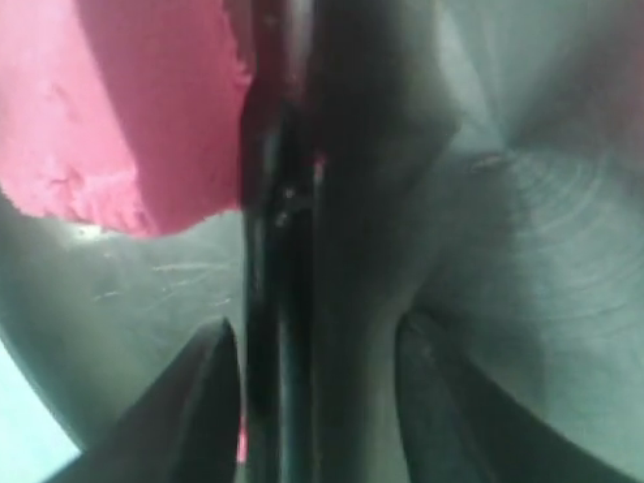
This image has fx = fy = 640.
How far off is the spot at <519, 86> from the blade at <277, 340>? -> roughly 57 millimeters
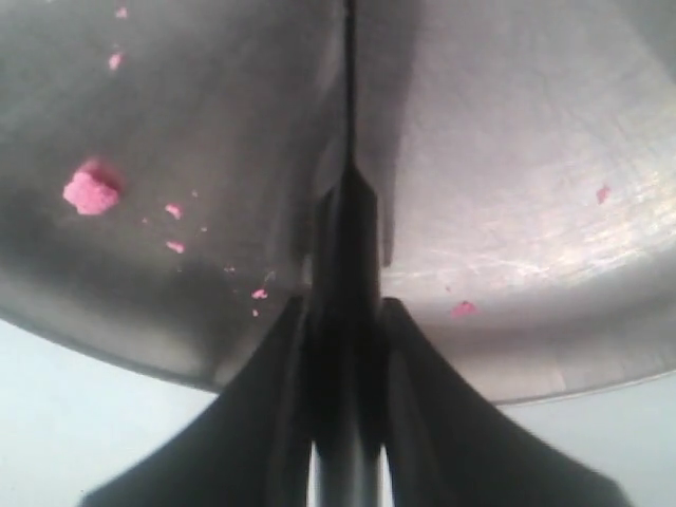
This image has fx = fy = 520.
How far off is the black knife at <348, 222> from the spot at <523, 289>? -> roughly 48 millimeters
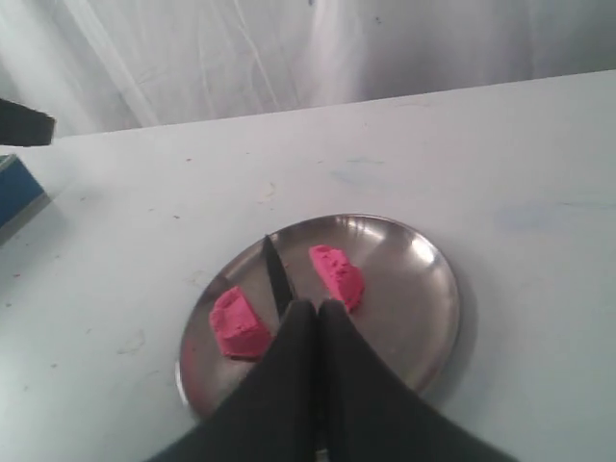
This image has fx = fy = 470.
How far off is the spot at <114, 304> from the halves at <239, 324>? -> roughly 203 millimeters
